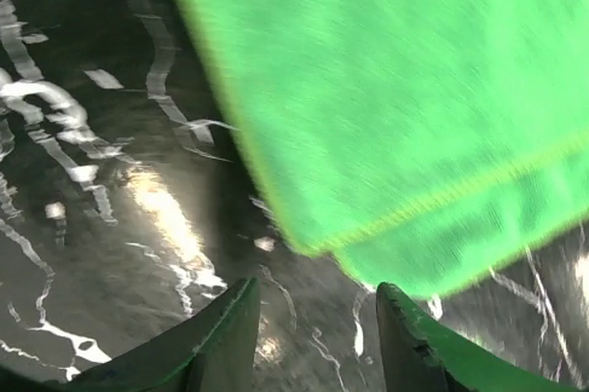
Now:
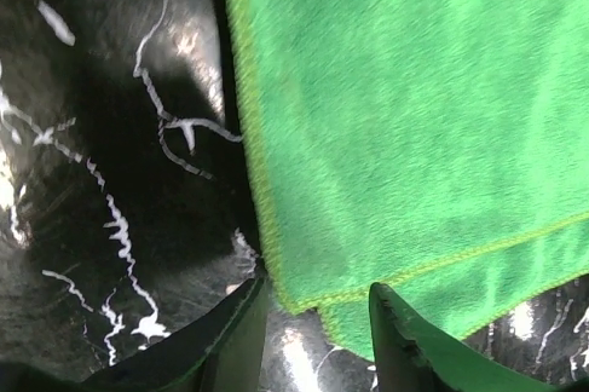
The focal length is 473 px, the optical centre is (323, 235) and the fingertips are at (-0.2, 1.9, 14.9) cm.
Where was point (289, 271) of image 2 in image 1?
[296, 221]
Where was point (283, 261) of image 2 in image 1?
[289, 214]
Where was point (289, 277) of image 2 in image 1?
[298, 226]
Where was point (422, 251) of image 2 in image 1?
[418, 192]
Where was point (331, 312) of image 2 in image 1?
[345, 253]
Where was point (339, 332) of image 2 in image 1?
[360, 270]
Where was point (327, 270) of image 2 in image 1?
[329, 217]
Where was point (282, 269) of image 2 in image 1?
[290, 220]
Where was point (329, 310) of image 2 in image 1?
[343, 252]
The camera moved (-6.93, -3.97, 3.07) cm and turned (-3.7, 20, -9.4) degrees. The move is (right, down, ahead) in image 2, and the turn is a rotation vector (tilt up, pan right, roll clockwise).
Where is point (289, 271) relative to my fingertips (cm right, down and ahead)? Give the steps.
Same point in image 1: (296, 221)
Lens distortion: small
Corrected for the turn = (296, 221) rotated by (3.7, -20, 9.4) degrees = (126, 169)
Disparity in x = 126 - 289 = -163 px
Pixels from centre = 126 - 323 = -197 px
Depth = (focal length * move right - pixels from centre * move ahead) / disparity = (473 * (-6.93) - (-197) * 3.07) / (-163) = (-3277.89 - (-604.79)) / (-163) = -2673.1 / (-163) = 16.4 cm
Right of the camera = (x - centre x) * depth / focal length = (289 - 323) * 16.4 / 473 = -1.2 cm
Down from the camera = (y - centre y) * depth / focal length = (271 - 235) * 16.4 / 473 = 1.2 cm
Offset = (right, down, depth) - fingertips = (-1.2, 1.2, 16.4) - (-0.2, 1.9, 14.9) = (-1.0, -0.7, 1.5) cm
If I closed now, would that point be between the fingertips? maybe
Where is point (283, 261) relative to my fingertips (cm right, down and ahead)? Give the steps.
Same point in image 1: (289, 214)
Lens distortion: small
Corrected for the turn = (289, 214) rotated by (3.7, -20, 9.4) degrees = (119, 159)
Disparity in x = 119 - 283 = -164 px
Pixels from centre = 119 - 323 = -204 px
Depth = (focal length * move right - pixels from centre * move ahead) / disparity = (473 * (-6.93) - (-204) * 3.07) / (-164) = (-3277.89 - (-626.28)) / (-164) = -2651.61 / (-164) = 16.2 cm
Right of the camera = (x - centre x) * depth / focal length = (283 - 323) * 16.2 / 473 = -1.4 cm
Down from the camera = (y - centre y) * depth / focal length = (261 - 235) * 16.2 / 473 = 0.9 cm
Offset = (right, down, depth) - fingertips = (-1.4, 0.9, 16.2) - (-0.2, 1.9, 14.9) = (-1.2, -1.0, 1.3) cm
If I closed now, would that point be between the fingertips? no
